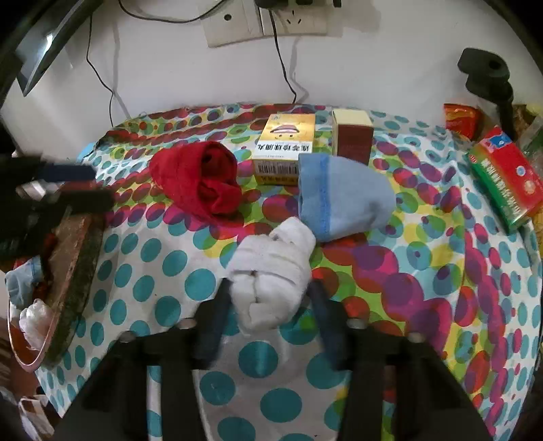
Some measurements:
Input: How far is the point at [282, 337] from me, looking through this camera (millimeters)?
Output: 116 millimeters.
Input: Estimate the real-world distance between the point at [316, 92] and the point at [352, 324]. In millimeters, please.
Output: 301 millimeters.
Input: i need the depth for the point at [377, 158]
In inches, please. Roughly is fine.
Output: 7 inches.
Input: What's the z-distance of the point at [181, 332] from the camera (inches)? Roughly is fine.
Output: 3 inches.
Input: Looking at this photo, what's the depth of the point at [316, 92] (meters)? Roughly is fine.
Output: 0.25 meters.
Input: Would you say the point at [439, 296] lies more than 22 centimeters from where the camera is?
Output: No.
